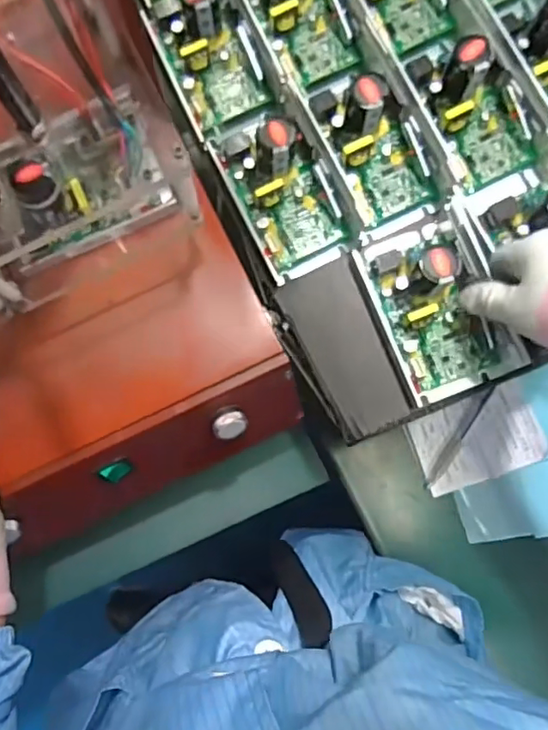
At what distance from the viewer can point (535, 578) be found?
57.1 centimetres

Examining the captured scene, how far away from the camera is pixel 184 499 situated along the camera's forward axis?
1.886ft

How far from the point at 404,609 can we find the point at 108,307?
1.082 feet

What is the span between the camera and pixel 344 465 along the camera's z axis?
580 millimetres

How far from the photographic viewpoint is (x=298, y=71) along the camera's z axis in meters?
0.49

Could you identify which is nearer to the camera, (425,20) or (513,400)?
(425,20)

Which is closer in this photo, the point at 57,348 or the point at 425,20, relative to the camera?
the point at 57,348

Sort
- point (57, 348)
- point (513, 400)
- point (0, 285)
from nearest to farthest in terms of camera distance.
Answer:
point (0, 285), point (57, 348), point (513, 400)

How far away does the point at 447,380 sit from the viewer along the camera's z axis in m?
0.45

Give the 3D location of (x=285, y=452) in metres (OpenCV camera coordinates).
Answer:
(0.010, 0.089, 0.580)

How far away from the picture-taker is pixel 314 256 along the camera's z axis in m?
0.48

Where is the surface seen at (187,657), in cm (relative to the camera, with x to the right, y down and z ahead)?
(-6.3, 21.4, 40.6)

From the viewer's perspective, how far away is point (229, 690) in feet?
0.79

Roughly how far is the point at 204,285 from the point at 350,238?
120 mm

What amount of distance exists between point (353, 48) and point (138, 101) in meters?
0.18

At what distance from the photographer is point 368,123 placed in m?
0.46

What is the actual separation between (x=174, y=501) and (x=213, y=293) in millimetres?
230

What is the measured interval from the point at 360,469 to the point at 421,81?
0.34 m

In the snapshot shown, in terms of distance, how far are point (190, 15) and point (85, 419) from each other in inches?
12.71

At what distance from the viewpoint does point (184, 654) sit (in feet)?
1.35

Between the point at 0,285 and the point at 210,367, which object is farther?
the point at 210,367

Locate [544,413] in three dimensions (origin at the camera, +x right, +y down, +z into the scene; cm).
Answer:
(26.3, 5.0, 58.7)

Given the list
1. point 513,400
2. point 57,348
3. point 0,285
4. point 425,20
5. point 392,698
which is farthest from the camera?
point 513,400
